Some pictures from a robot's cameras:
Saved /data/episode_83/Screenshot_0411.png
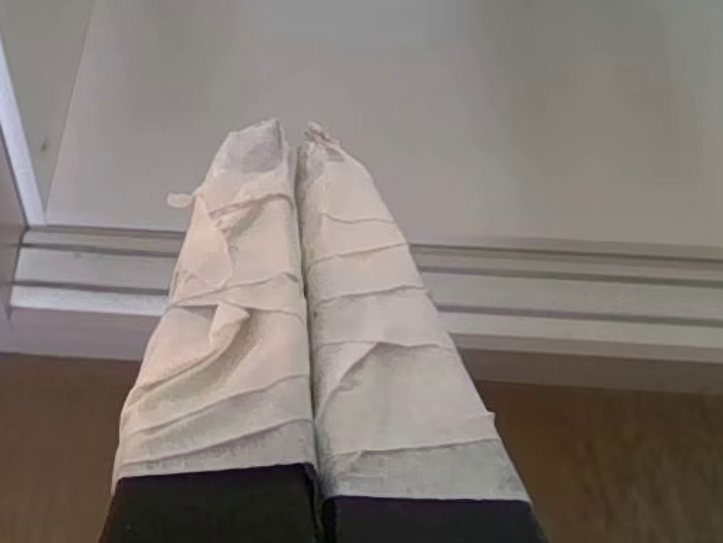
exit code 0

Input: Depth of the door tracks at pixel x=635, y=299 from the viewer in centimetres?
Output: In this image, the depth of the door tracks at pixel x=635, y=299 is roughly 87.8 cm.
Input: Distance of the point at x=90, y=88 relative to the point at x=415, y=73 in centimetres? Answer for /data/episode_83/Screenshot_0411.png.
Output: The point at x=415, y=73 and the point at x=90, y=88 sit about 34.4 cm from each other.
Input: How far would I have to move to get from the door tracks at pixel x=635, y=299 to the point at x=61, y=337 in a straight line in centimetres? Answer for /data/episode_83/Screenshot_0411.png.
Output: Going straight from the door tracks at pixel x=635, y=299 to the point at x=61, y=337 covers 51.4 cm.
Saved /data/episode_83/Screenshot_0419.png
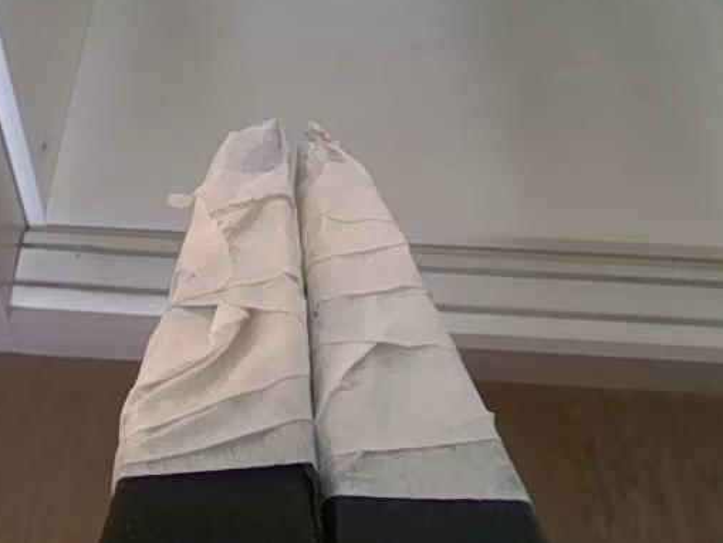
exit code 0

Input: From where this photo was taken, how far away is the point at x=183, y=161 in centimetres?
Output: From where the picture was taken, the point at x=183, y=161 is about 88.8 cm away.
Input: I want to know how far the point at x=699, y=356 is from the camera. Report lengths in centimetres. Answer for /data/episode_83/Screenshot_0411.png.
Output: The point at x=699, y=356 sits 87.4 cm from the camera.
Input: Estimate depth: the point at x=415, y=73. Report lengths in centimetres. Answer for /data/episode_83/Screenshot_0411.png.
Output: Seen from the camera, the point at x=415, y=73 lies at a depth of 99.6 cm.
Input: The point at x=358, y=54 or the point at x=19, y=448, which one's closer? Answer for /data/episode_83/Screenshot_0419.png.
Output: Looking at the point at x=19, y=448 and the point at x=358, y=54, what sits nearer the lens is the point at x=19, y=448.
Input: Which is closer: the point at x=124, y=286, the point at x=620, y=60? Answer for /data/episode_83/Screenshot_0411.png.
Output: Comparing the point at x=124, y=286 with the point at x=620, y=60, the nearer to the camera is the point at x=124, y=286.
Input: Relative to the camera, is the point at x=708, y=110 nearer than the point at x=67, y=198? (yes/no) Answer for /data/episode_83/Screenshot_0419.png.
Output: no
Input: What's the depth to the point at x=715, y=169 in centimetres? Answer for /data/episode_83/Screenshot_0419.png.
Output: The point at x=715, y=169 lies at roughly 96.8 cm from the camera.
